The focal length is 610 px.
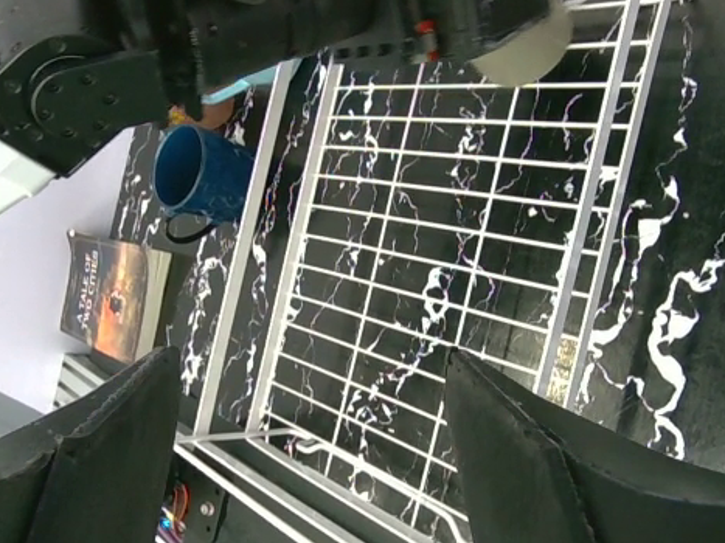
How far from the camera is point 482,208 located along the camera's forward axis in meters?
0.479

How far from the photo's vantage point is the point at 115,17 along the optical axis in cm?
24.8

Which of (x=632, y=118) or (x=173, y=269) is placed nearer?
(x=632, y=118)

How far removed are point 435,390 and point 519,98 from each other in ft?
0.763

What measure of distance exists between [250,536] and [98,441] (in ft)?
1.769

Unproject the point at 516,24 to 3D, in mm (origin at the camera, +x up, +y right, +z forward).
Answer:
(133, 82, 333)

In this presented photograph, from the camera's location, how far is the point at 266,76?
0.609 meters

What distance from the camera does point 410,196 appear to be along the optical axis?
0.521m

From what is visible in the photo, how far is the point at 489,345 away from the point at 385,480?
0.141 meters

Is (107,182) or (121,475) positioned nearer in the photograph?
(121,475)

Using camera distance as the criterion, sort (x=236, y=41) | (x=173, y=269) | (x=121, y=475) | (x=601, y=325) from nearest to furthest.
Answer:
(x=121, y=475)
(x=236, y=41)
(x=601, y=325)
(x=173, y=269)

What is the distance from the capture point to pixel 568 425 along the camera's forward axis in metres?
0.095

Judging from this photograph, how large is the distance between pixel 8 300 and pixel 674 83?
0.794 metres

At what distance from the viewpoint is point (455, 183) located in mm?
496

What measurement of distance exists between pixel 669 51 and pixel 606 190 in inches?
3.78

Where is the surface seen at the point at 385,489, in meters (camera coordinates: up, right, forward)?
(-0.177, 0.018, 0.493)

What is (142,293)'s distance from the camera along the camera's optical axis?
715 millimetres

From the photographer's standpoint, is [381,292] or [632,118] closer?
[632,118]

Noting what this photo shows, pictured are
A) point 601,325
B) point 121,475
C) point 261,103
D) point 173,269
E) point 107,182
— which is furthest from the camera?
point 107,182

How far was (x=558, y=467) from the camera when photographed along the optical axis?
79mm

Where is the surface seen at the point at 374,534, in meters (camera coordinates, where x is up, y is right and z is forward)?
(-0.213, 0.010, 0.490)

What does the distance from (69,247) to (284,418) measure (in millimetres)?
463

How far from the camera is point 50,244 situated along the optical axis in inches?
31.90
